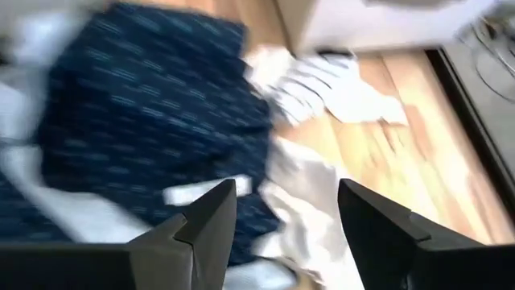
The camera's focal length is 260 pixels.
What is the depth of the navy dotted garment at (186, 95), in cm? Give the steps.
Real size ≈ 14.4 cm
Edges: (135, 214), (220, 20)
Apparent size = sqrt((220 - 135)^2 + (214 - 20)^2) = 212 px
Distance from the camera = focal length * real size / apparent size = 260 * 14.4 / 212 = 17.7 cm
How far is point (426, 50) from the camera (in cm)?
45.0
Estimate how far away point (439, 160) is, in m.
0.364
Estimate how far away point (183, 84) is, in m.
0.173
